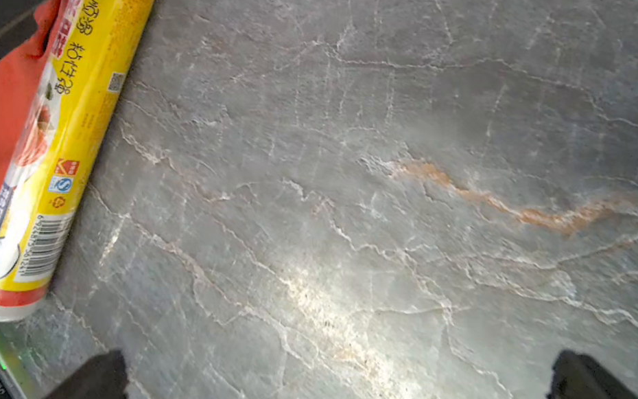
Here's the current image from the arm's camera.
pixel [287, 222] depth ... 23.4 cm.
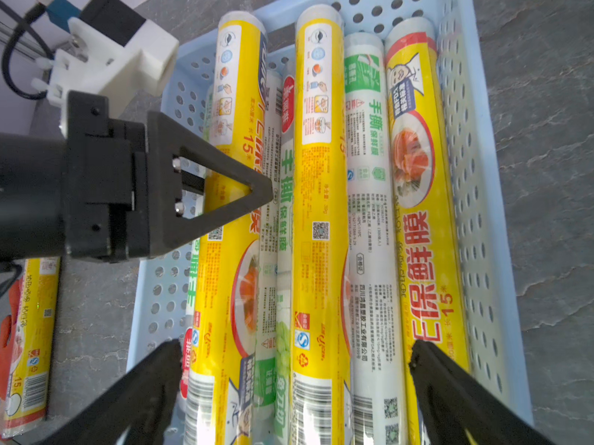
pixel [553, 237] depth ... 17.5 cm.
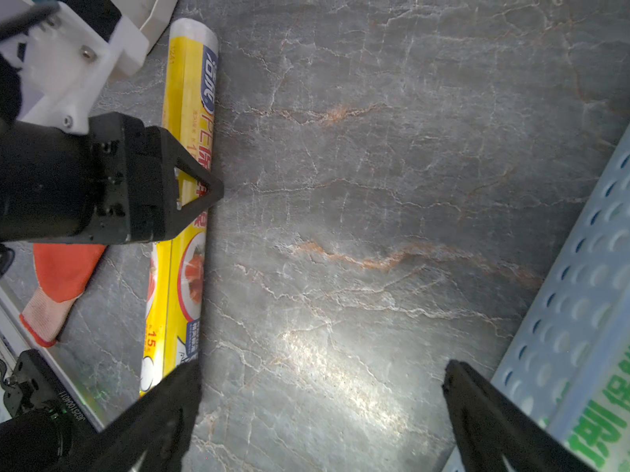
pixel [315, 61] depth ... 21.6 cm.
